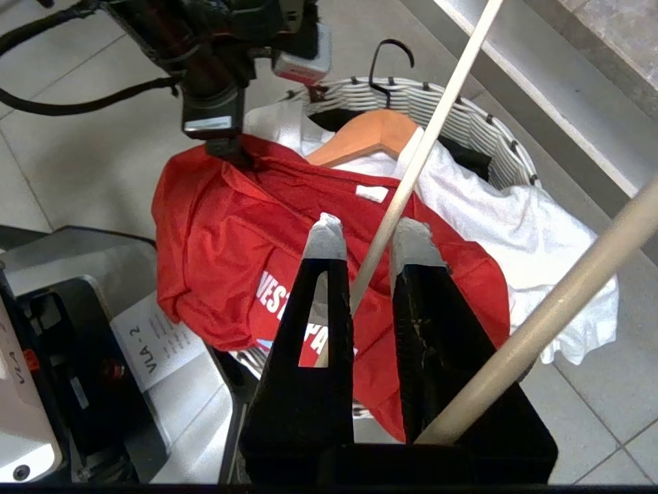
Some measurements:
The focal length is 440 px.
Range to pixel [49, 76]?
=> About 96.6 centimetres.
Camera distance of the garment at [218, 226]?
=> Looks like 44.1 centimetres.
How far is pixel [234, 175] from where the picture was taken?
=> Close to 44.7 centimetres.
Depth to pixel [495, 138], please.
=> It's roughly 46.4 centimetres from the lens.
Depth to pixel [411, 129], please.
=> Maybe 47.0 centimetres.
Give me the depth of pixel [292, 181].
=> Pixel [292, 181] sits about 44.8 centimetres away.
how far between the garment at [218, 226] and pixel [351, 145]
=> ~16.4 centimetres
Tell me the distance from the viewpoint to pixel [351, 145].
=> Maybe 47.9 centimetres.
